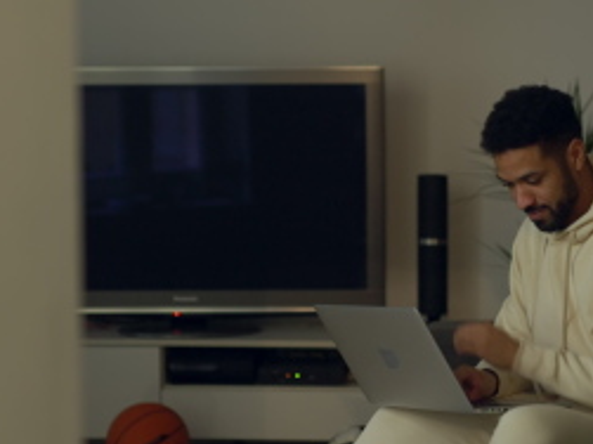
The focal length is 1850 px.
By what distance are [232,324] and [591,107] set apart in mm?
1373

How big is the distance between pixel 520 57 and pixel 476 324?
2283 mm

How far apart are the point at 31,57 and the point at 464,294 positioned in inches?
173

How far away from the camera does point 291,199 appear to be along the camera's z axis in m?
5.96

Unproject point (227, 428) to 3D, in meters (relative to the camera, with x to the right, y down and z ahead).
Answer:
(-0.22, 0.66, 5.92)

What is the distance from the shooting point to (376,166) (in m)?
5.90

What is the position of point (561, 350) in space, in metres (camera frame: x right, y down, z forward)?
(0.56, 0.27, 3.88)

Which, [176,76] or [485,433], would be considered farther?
[176,76]

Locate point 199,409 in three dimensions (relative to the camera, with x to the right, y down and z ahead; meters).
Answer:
(-0.31, 0.60, 5.92)

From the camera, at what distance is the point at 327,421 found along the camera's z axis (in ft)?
19.3

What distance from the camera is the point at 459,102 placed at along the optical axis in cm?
606

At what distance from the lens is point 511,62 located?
19.8 ft

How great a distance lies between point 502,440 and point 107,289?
279 centimetres

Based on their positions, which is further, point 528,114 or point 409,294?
point 409,294

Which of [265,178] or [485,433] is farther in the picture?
[265,178]

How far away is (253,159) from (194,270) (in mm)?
408

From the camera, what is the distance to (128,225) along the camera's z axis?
602 centimetres

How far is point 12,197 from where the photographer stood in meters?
1.82

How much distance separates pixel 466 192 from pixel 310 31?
74cm

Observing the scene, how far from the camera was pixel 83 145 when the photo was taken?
238 inches

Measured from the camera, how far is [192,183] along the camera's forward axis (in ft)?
19.7
